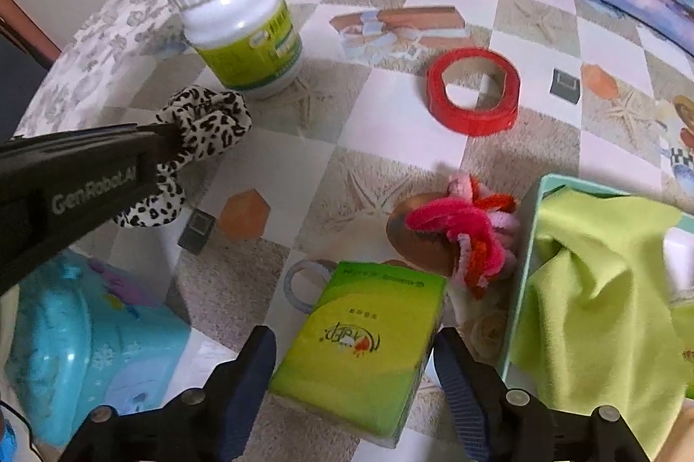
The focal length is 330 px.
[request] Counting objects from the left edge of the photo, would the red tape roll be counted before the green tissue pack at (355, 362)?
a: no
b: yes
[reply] a
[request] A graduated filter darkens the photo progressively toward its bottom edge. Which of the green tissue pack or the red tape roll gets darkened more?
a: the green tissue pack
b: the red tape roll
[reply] a
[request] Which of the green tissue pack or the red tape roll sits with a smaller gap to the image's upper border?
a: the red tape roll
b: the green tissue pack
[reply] a
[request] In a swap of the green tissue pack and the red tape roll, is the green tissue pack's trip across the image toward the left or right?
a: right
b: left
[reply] a
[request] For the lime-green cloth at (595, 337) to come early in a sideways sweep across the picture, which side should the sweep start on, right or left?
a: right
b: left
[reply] a
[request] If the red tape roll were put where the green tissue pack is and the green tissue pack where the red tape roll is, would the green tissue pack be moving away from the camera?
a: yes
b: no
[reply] a
